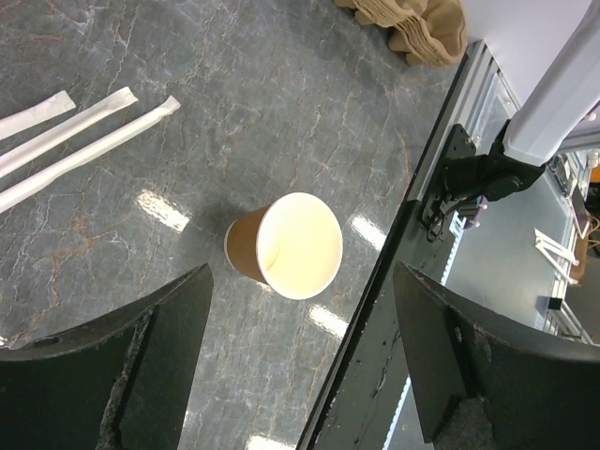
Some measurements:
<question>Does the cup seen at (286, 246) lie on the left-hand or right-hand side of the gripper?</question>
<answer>left</answer>
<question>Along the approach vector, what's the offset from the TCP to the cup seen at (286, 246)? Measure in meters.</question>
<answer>0.149 meters</answer>
